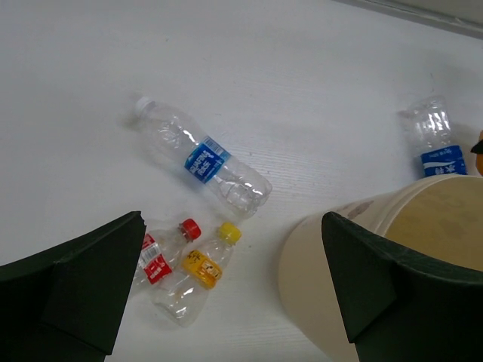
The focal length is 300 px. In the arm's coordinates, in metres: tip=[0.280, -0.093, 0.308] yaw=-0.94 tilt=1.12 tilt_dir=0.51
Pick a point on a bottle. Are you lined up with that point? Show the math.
Bottle: pixel (173, 135)
Spot straight below the gripper: (192, 238)
Gap right in the picture ≈ -0.032 m
Gap up in the picture ≈ 0.152 m
Picture right, in the arm's axes = (cos(yaw), sin(yaw)) = (cos(-0.94), sin(-0.94)) = (0.590, -0.808)
Picture up, in the arm's axes = (-sin(yaw), cos(yaw)) = (0.808, 0.590)
Move = gap right * picture right + gap up * picture up = -0.032 * (0.590, -0.808) + 0.152 * (0.808, 0.590) = (0.104, 0.116) m
Target = tip + move = (0.280, -0.093) + (0.104, 0.116) = (0.384, 0.023) m
Length of the move = sqrt(0.104^2 + 0.116^2) = 0.156 m
Lined up (within 0.02 m)? 0.156 >= 0.02, so no
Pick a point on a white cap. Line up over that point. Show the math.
White cap: pixel (145, 101)
Spot straight below the gripper: (192, 238)
Gap right in the picture ≈ -0.073 m
Gap up in the picture ≈ 0.187 m
Picture right, in the arm's axes = (cos(yaw), sin(yaw)) = (cos(-0.94), sin(-0.94)) = (0.590, -0.808)
Picture up, in the arm's axes = (-sin(yaw), cos(yaw)) = (0.808, 0.590)
Move = gap right * picture right + gap up * picture up = -0.073 * (0.590, -0.808) + 0.187 * (0.808, 0.590) = (0.108, 0.169) m
Target = tip + move = (0.280, -0.093) + (0.108, 0.169) = (0.388, 0.076) m
Length of the move = sqrt(0.108^2 + 0.169^2) = 0.201 m
Lined up to begin with (within 0.02 m)? 0.201 >= 0.02, so no
